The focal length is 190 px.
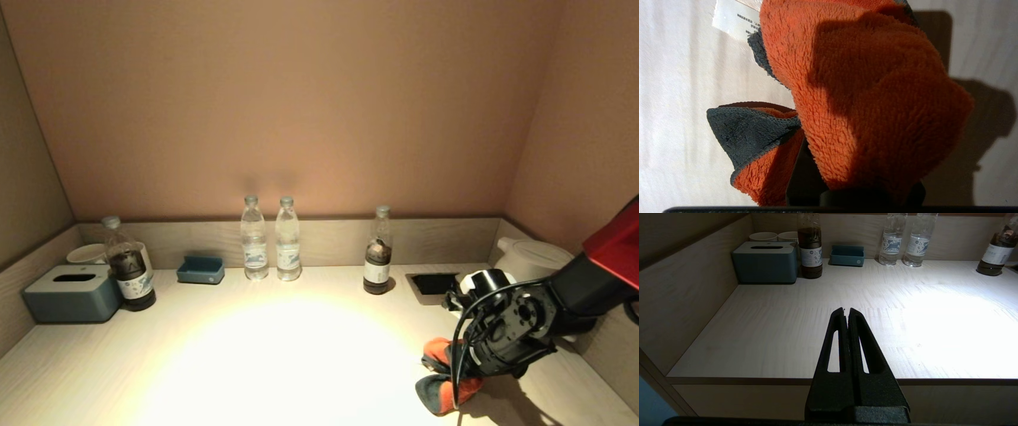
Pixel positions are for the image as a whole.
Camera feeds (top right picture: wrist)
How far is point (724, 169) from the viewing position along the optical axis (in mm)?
157

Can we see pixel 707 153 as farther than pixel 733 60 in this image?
Yes

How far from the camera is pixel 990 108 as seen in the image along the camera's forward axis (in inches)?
5.28

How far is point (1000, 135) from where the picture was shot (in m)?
0.14

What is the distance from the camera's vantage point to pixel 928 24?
0.12m

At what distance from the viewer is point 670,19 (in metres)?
0.12

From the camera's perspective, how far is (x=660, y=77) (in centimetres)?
13.3

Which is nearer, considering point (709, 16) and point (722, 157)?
point (709, 16)

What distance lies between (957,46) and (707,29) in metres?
0.16

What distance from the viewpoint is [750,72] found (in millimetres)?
129

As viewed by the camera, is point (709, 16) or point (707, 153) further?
point (707, 153)

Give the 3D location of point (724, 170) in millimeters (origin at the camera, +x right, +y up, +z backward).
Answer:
(-87, -52, -157)

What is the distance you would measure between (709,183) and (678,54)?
0.11 metres

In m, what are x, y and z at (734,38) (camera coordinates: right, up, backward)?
(-0.061, 0.044, -0.122)

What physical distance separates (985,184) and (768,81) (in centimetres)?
19.0

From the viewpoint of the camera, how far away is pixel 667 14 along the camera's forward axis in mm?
119

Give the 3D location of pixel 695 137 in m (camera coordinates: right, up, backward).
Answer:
(-0.104, -0.023, -0.147)

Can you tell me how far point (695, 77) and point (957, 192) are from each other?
227mm

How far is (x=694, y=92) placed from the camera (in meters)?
0.14

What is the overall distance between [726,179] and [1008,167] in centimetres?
22.8

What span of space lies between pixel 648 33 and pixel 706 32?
0.04 meters
